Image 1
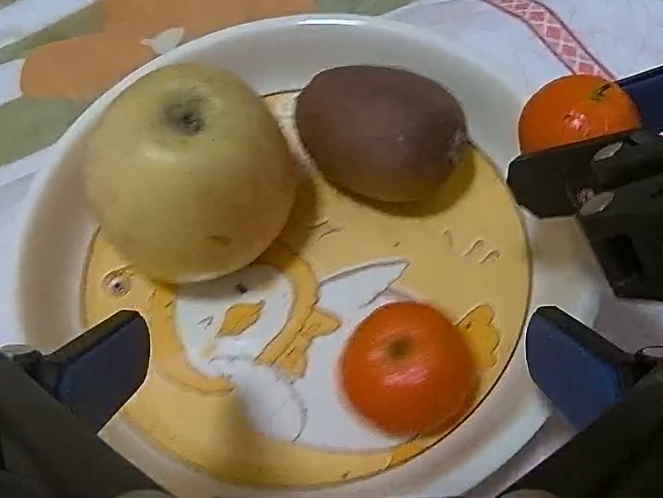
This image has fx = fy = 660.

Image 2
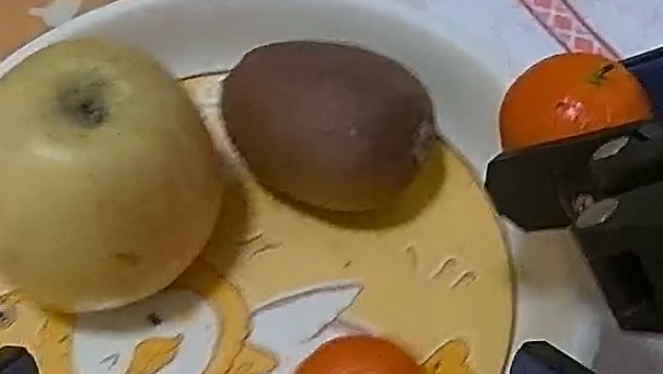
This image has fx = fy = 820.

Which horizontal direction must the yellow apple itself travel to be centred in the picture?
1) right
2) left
1
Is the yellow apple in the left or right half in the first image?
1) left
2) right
1
